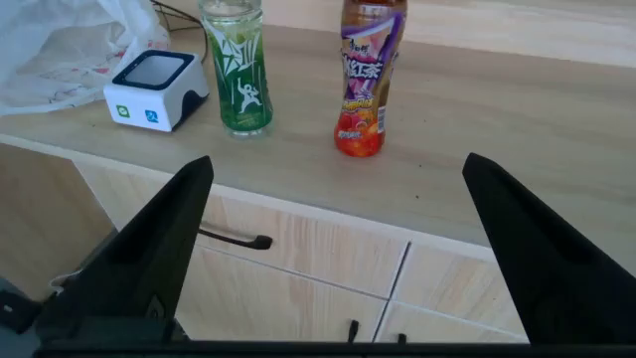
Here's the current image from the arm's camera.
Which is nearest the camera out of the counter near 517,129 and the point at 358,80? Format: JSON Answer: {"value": "point at 358,80"}
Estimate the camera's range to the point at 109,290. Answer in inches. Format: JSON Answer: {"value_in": 2.7}
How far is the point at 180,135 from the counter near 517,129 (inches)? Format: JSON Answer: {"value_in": 18.4}
